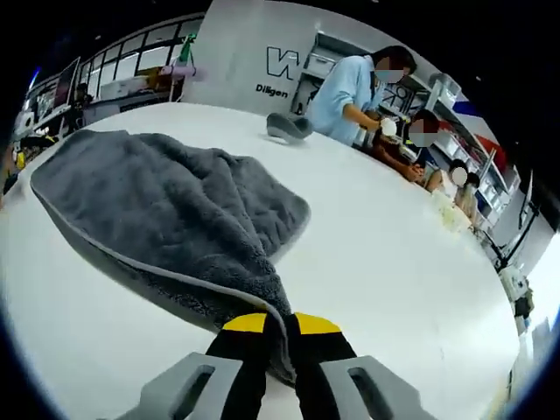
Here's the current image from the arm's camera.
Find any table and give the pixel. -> (394,262)
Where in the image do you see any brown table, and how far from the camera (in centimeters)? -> The camera can't see the brown table from here.
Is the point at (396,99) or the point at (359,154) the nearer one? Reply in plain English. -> The point at (359,154) is nearer the lens.
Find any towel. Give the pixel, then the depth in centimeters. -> (166,210), 17.5 centimetres
